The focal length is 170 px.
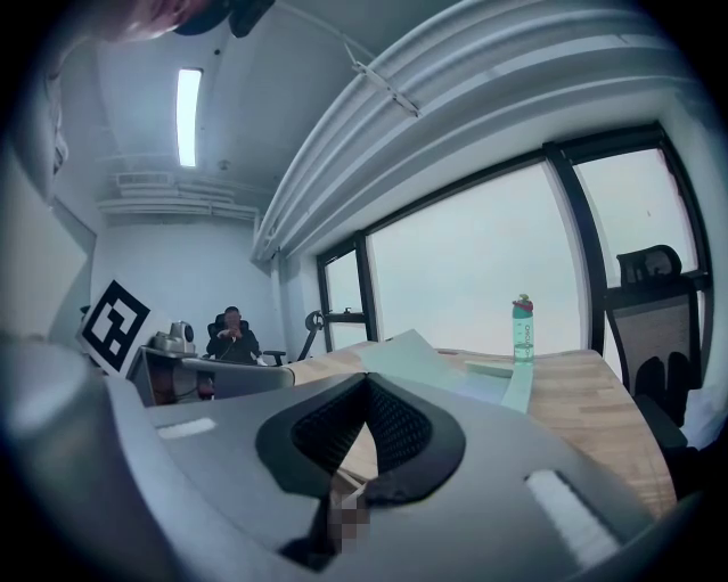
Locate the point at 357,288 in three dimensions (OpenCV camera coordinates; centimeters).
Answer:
(-7.5, -2.5, 187.1)

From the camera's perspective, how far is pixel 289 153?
6.267 feet

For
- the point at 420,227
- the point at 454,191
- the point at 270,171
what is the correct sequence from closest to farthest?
the point at 454,191 < the point at 420,227 < the point at 270,171

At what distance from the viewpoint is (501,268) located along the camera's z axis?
85.6cm

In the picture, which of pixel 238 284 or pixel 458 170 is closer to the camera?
pixel 458 170

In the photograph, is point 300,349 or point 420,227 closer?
point 420,227

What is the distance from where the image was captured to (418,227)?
1284 mm

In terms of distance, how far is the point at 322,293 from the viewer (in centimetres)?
233.2

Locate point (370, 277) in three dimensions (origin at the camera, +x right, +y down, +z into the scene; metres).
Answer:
(0.068, -0.136, 1.690)

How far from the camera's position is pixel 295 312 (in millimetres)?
2430

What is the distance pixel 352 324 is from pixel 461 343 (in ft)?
3.932

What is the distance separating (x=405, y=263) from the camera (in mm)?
1409

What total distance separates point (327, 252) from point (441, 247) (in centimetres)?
150.2

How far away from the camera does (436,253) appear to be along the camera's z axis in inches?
46.70

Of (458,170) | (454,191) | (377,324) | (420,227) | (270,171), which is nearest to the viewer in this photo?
(458,170)

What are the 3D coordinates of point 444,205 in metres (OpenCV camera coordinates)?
(0.586, -0.622, 1.097)

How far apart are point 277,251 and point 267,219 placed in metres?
1.134

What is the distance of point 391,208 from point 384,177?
28.8cm

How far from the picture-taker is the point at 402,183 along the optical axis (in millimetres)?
986

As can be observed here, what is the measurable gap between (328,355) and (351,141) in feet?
4.371

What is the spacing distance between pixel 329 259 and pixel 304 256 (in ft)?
1.278

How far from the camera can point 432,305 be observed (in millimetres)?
1238

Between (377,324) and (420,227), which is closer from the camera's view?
(420,227)
